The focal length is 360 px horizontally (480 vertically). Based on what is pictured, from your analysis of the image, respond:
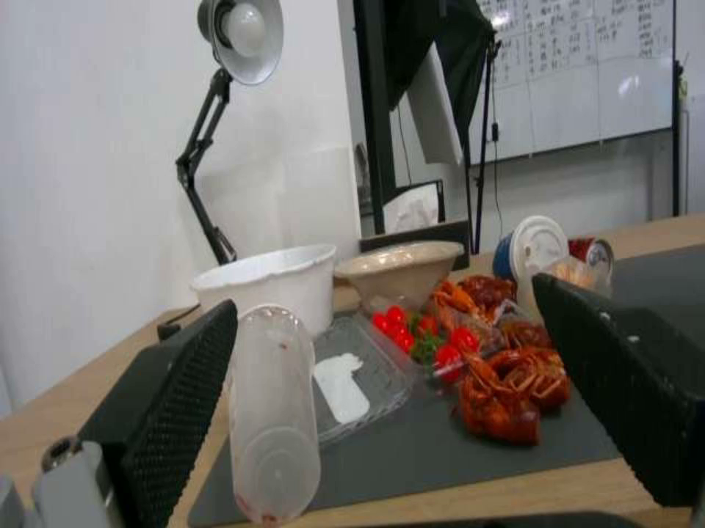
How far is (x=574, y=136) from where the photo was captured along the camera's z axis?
8.338 feet

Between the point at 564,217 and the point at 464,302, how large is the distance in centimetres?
301.1

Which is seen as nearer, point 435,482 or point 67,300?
point 435,482

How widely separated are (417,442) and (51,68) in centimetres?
99.8

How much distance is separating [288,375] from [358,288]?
0.276 m

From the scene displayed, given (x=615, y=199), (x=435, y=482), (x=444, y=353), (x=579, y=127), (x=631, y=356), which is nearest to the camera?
(x=631, y=356)

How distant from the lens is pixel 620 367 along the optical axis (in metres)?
0.086

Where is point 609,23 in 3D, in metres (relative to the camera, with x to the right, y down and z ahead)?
(1.735, -1.275, 2.431)

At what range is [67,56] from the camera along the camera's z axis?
784 mm

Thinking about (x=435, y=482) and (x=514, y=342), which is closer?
(x=435, y=482)

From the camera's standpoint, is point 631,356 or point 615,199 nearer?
point 631,356

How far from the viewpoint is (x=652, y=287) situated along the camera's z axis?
1.544 ft

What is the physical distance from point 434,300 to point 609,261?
0.848 feet

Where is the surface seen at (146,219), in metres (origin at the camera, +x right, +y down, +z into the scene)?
(-0.494, -0.090, 0.831)

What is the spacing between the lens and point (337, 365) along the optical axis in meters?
0.418

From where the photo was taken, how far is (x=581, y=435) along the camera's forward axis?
0.256 m

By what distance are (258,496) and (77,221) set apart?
874 millimetres

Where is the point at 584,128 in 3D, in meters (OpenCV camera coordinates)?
(1.620, -0.761, 2.533)

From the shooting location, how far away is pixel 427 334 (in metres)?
0.404

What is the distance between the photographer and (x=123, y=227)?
2.732ft

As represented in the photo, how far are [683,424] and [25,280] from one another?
1160mm

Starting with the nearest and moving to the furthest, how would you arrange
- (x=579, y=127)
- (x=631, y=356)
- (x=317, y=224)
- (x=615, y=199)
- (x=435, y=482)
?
(x=631, y=356), (x=435, y=482), (x=317, y=224), (x=579, y=127), (x=615, y=199)

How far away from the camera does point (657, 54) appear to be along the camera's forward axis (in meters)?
2.470
